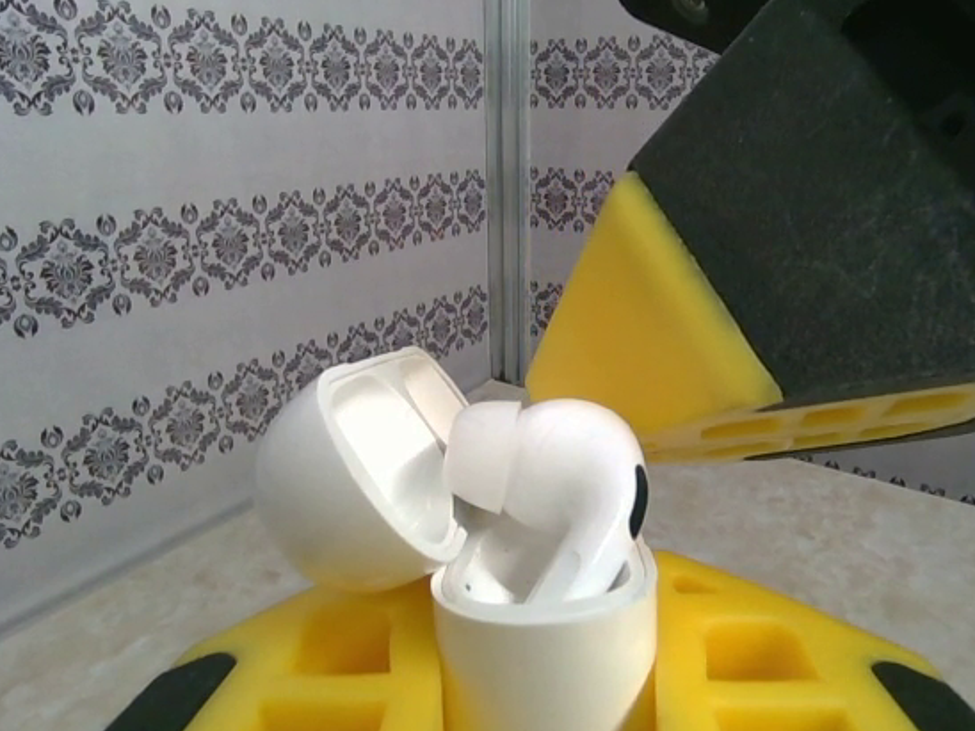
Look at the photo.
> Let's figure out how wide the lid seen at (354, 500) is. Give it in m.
Maybe 0.020 meters.
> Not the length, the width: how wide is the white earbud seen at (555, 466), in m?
Roughly 0.020 meters.
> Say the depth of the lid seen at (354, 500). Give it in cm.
Maybe 7.0 centimeters.
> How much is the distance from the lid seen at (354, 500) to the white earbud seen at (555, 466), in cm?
Roughly 2.1 centimeters.
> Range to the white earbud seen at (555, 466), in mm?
I'd say 75 millimeters.
